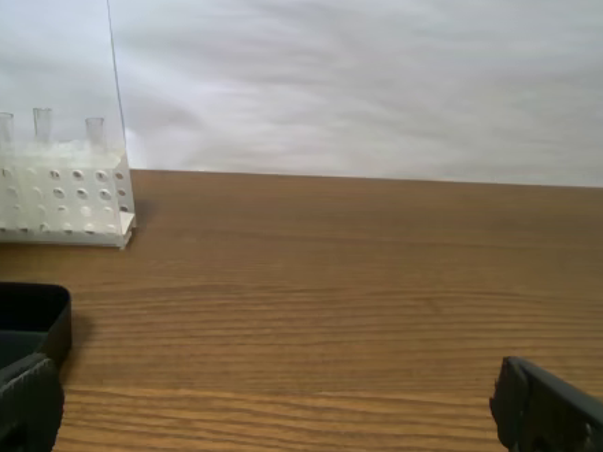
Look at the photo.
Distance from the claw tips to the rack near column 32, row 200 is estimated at 40 cm.
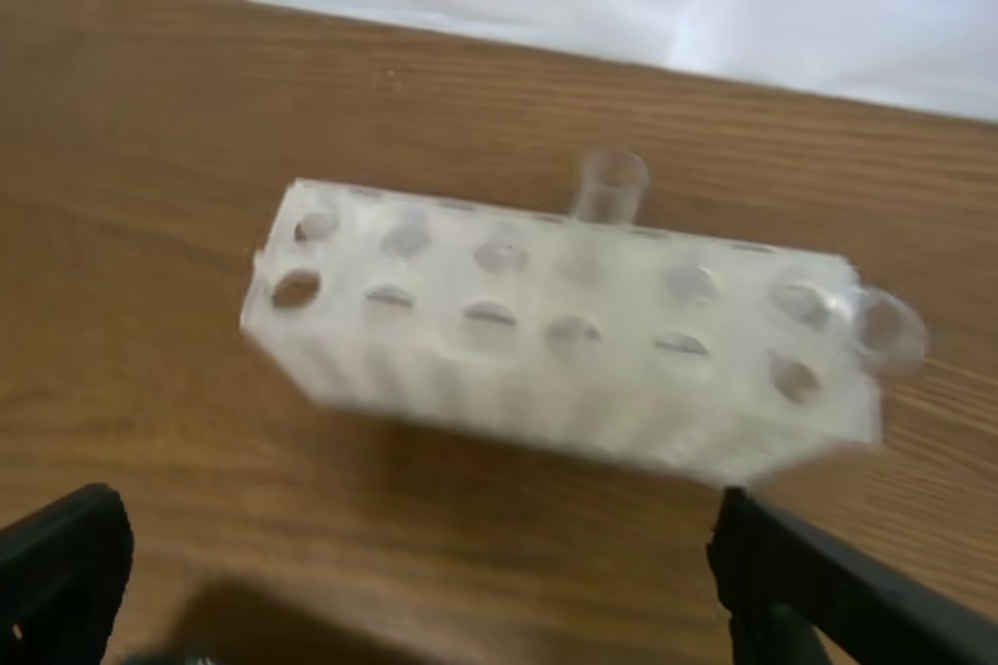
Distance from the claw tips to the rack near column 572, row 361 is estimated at 9 cm.
